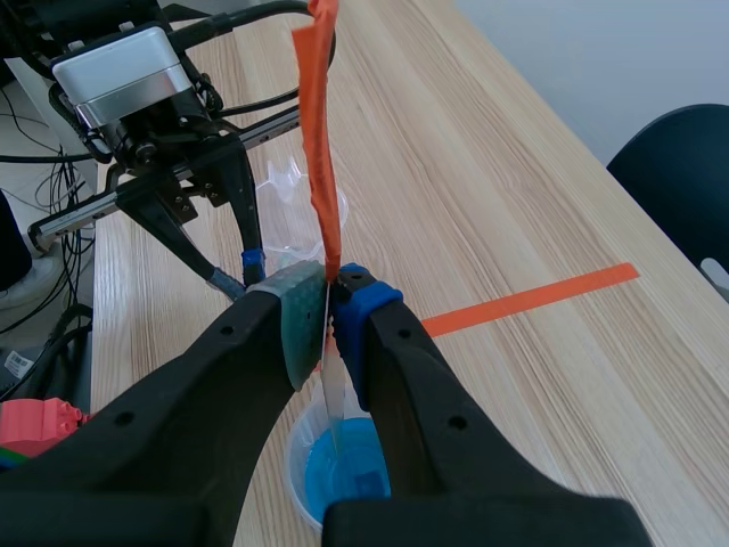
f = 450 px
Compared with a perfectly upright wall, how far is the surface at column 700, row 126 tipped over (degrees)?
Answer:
56
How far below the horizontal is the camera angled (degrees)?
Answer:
56
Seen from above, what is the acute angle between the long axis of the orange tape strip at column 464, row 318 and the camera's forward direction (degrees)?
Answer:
75
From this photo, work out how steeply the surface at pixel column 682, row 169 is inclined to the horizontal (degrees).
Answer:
59
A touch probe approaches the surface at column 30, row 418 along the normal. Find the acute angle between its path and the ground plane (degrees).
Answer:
72
